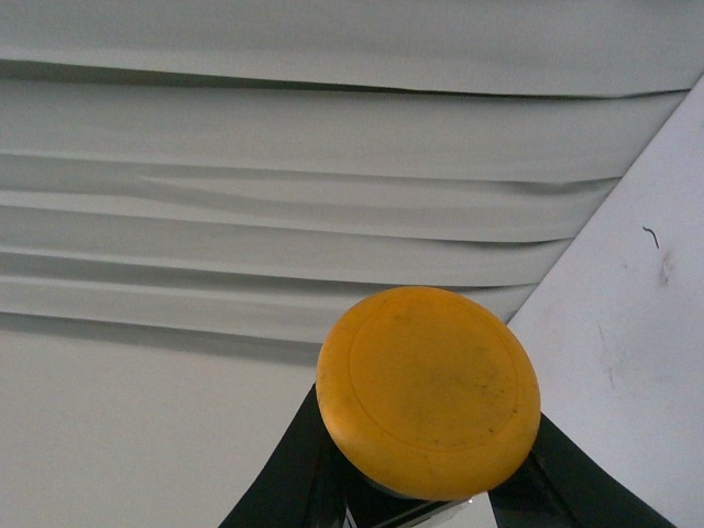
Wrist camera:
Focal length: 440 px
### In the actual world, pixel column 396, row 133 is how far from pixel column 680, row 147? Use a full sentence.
A straight line from pixel column 396, row 133 to pixel column 680, row 147 would be 24.7 centimetres long.

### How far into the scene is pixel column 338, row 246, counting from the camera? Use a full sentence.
The distance between the lens and pixel column 338, row 246 is 55.7 centimetres.

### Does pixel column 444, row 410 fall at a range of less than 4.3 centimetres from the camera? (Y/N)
N

